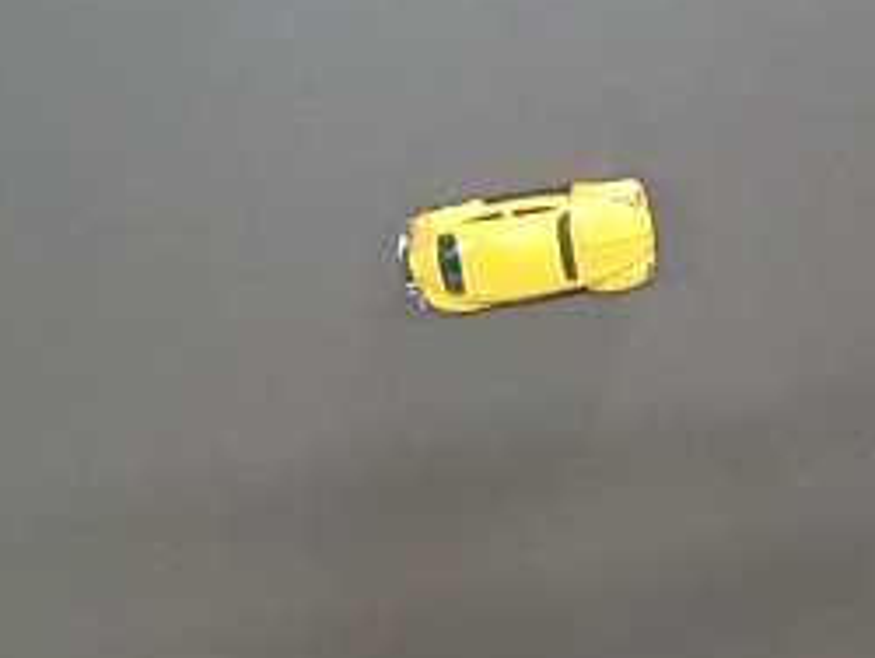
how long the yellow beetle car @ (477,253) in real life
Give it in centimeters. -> 10.9 cm
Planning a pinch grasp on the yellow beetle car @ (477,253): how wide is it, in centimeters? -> 4.5 cm
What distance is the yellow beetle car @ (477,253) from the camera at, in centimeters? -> 56.9 cm
